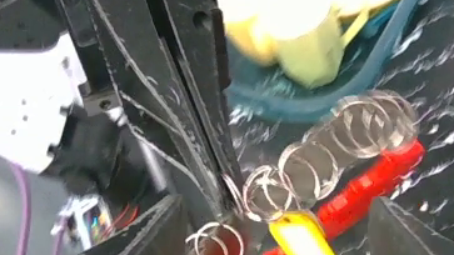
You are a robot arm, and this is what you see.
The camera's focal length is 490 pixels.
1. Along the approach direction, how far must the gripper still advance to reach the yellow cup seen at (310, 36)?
33.7 centimeters
